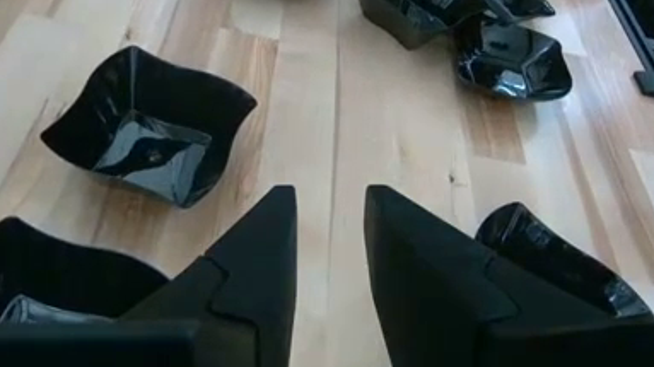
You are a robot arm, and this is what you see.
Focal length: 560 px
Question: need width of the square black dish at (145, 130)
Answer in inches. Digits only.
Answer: 3.3

